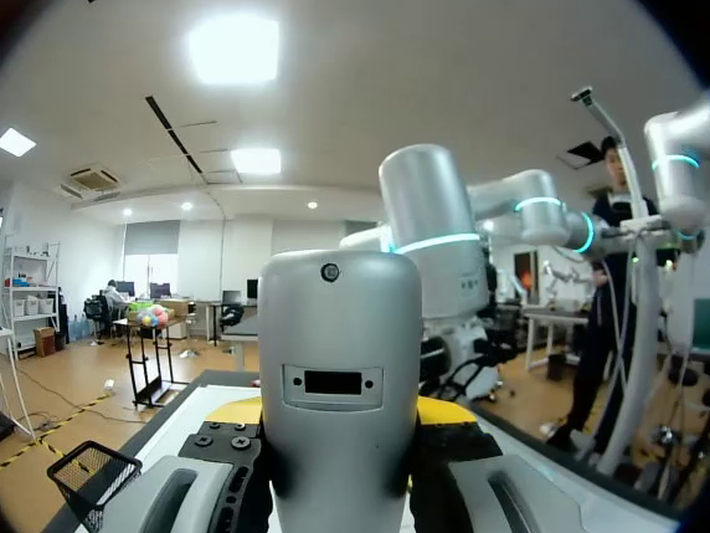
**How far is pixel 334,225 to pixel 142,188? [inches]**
146.4

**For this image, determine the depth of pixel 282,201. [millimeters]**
4343

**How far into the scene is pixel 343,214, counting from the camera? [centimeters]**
509.9

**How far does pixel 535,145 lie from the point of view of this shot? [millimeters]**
2298

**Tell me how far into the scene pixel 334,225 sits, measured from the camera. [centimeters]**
522.2

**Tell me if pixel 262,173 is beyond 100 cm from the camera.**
Yes.

